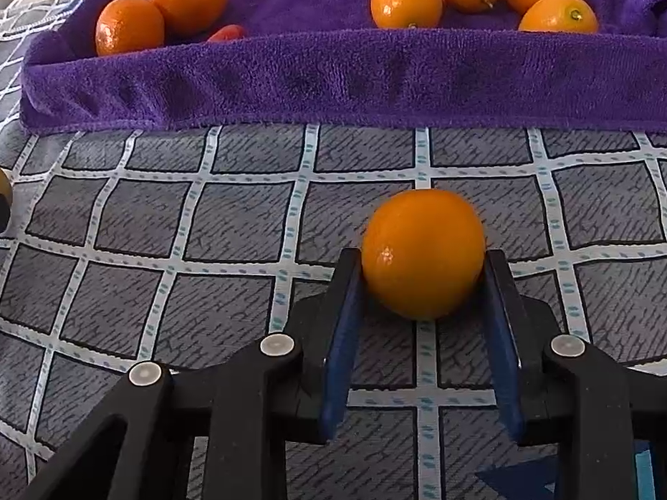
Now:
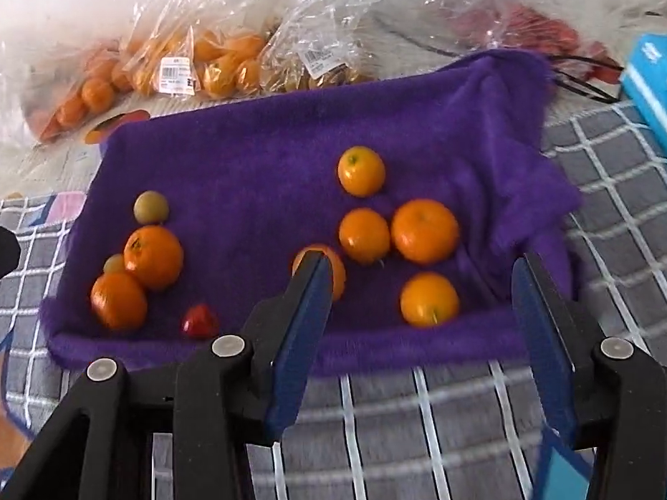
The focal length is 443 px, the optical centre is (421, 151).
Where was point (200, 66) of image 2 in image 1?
out of view
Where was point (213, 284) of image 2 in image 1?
[258, 28]
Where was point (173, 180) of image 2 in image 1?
out of view
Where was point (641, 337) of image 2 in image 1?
out of view
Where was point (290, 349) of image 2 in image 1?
on the gripper
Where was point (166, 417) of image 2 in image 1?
on the gripper
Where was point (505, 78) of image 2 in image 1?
out of view
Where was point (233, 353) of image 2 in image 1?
on the gripper
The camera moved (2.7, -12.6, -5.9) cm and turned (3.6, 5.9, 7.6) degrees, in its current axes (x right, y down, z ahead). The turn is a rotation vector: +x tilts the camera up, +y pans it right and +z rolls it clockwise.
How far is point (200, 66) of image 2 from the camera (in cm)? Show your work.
Same point in image 1: out of view, so can't triangulate
Depth: about 38.5 cm
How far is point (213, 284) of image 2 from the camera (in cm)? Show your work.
Same point in image 1: (258, 28)
Lens distortion: too large to triangulate
Depth: about 26.3 cm
